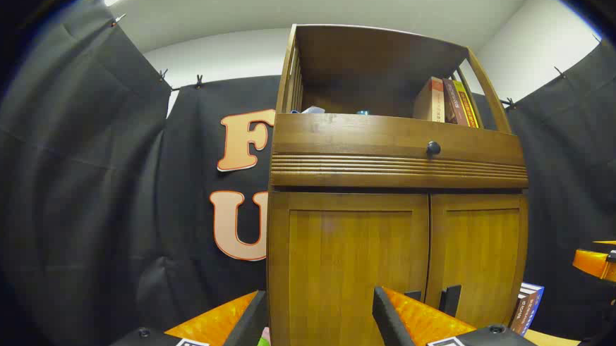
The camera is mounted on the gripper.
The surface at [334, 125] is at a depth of 40.7 centimeters.
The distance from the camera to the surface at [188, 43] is 145.3 centimeters.
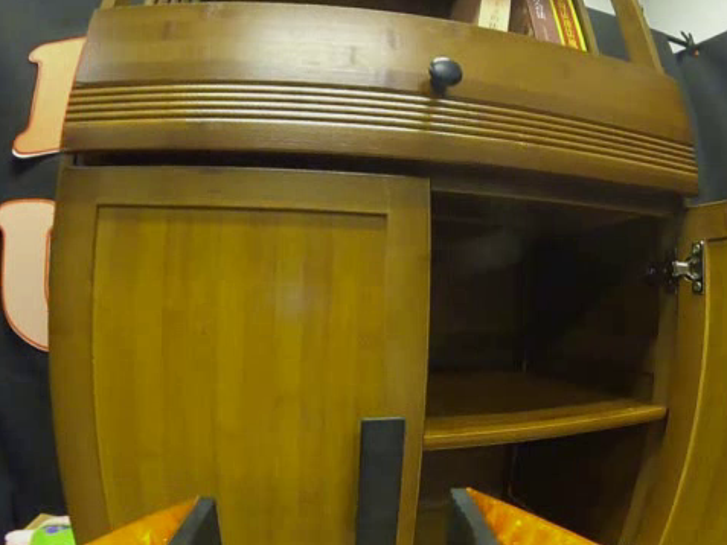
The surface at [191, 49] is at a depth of 32.9 centimeters.
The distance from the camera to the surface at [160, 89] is 32.0 centimeters.
